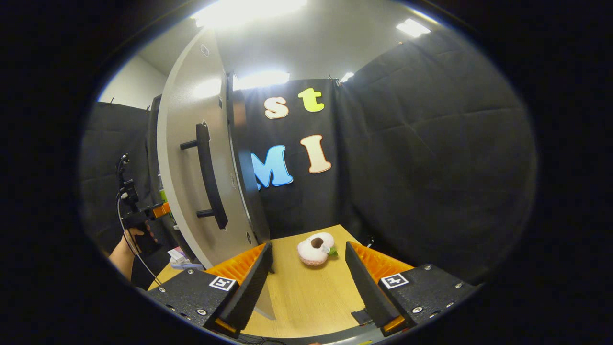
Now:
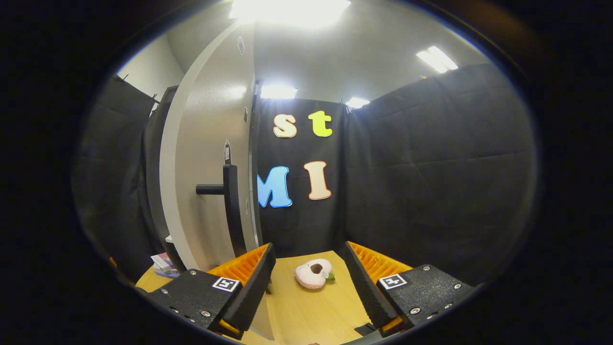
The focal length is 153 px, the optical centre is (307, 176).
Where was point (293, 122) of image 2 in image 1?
[283, 103]
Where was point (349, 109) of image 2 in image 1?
[338, 83]
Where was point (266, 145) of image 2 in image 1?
[260, 128]
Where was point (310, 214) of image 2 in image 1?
[312, 188]
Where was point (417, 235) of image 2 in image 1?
[423, 201]
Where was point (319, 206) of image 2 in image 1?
[320, 179]
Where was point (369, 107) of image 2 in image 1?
[356, 77]
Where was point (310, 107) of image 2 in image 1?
[298, 86]
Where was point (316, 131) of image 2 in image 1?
[308, 107]
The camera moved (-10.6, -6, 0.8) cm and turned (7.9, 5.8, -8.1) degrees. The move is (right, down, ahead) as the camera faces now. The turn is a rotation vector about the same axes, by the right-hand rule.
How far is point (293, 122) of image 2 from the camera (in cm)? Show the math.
Match in image 1: (283, 103)
Lens distortion: too large to triangulate
Depth ~ 111.2 cm
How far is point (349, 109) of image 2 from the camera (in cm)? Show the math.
Match in image 1: (338, 83)
Lens distortion: too large to triangulate
Depth ~ 128.3 cm
